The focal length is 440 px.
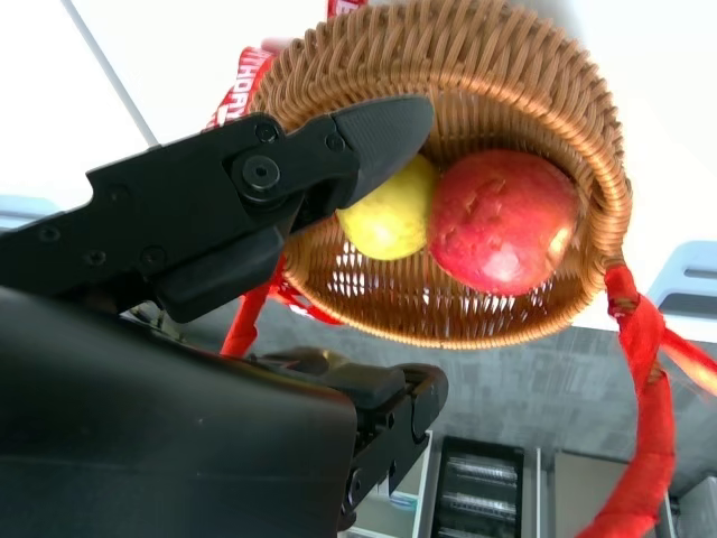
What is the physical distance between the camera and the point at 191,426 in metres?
0.064

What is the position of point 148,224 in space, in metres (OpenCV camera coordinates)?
(-0.036, -0.008, 0.075)

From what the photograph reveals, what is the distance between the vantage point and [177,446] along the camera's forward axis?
0.063 m

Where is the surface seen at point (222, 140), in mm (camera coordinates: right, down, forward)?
(-26, -25, 83)

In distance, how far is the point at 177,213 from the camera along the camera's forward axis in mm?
77

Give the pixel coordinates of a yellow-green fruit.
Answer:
(392, 214)

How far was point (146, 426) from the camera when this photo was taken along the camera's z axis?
6.1cm

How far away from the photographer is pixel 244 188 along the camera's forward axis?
0.273ft

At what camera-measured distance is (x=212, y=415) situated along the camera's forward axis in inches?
2.63

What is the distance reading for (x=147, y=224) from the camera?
75 millimetres

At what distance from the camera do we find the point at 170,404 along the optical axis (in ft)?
0.207
